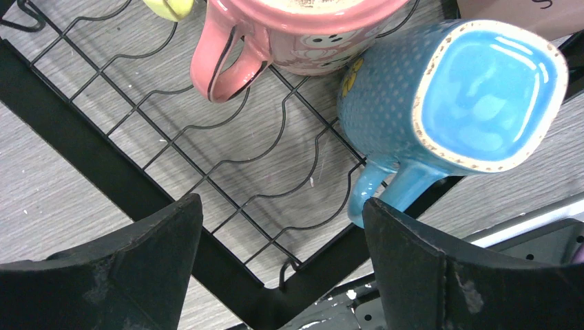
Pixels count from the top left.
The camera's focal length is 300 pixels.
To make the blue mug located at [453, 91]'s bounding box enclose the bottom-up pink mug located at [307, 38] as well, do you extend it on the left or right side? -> left
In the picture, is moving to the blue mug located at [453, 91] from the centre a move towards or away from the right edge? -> towards
